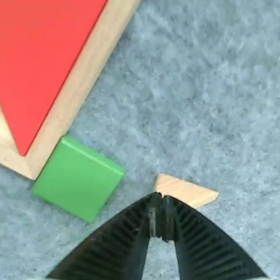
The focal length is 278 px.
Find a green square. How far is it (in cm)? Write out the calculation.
Location: (78, 179)
Opposite edges: (47, 162), (109, 197)
Size in pixels = sqrt((109 - 47)**2 + (197 - 162)**2) = 71 px
Physical size ~ 3.4 cm
Distance = focal length * physical size / size in pixels = 278 * 3.4 / 71 = 13.3 cm
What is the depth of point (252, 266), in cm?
8.2
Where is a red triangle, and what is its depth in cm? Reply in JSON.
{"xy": [32, 55], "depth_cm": 12.0}
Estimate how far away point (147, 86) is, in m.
0.134
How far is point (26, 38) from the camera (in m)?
0.117
